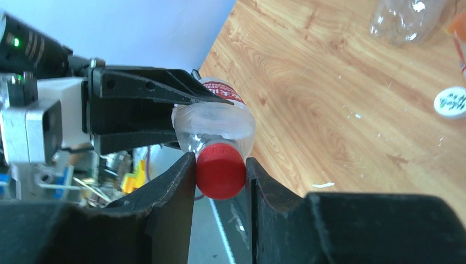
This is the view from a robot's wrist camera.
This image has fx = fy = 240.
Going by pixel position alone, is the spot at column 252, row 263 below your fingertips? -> Yes.
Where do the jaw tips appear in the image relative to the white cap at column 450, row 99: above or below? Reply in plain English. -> In the image, the jaw tips are below the white cap at column 450, row 99.
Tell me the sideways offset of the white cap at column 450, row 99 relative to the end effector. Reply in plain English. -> 22.4 centimetres to the right to line up with the white cap at column 450, row 99.
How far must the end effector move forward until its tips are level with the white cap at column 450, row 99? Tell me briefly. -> 9.1 centimetres from the fingertips.
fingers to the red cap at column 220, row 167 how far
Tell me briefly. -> 1.3 centimetres, roughly.
